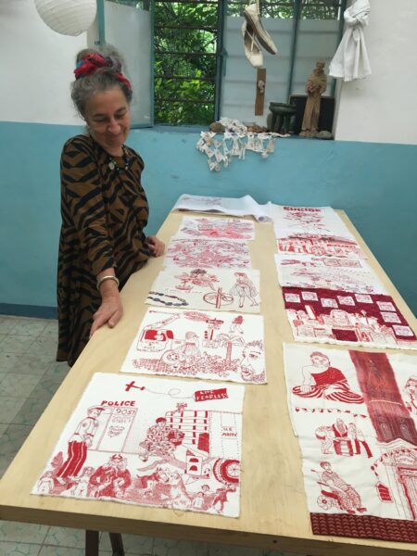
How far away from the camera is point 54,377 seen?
7.75ft

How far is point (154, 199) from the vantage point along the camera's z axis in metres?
2.55

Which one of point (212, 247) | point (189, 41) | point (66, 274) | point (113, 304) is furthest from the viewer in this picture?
point (189, 41)

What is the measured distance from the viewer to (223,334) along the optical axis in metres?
1.17

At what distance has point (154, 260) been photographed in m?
1.64

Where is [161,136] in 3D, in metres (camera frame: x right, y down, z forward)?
(-0.25, -0.76, 2.42)

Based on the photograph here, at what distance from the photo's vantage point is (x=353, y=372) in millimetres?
1042

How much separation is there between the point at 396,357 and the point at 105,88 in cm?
107

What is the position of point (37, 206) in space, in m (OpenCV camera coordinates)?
(-1.00, -0.42, 2.63)

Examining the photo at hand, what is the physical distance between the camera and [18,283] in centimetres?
283

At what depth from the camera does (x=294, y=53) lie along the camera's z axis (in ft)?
8.92

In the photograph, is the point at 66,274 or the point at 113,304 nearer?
the point at 113,304

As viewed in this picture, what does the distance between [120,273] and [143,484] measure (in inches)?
35.4

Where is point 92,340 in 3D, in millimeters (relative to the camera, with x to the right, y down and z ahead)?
(-290, 156, 1124)

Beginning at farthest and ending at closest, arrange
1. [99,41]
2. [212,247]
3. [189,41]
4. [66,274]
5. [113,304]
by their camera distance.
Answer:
[189,41], [99,41], [212,247], [66,274], [113,304]

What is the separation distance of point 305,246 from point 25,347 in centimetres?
174

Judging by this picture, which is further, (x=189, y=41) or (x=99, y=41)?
(x=189, y=41)

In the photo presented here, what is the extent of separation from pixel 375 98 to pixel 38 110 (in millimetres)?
1758

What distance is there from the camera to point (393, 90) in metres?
2.22

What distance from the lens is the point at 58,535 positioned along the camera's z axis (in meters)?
1.57

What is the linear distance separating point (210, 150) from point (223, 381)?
1.68 metres

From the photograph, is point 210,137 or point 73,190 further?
point 210,137

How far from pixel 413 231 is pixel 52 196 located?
206 centimetres
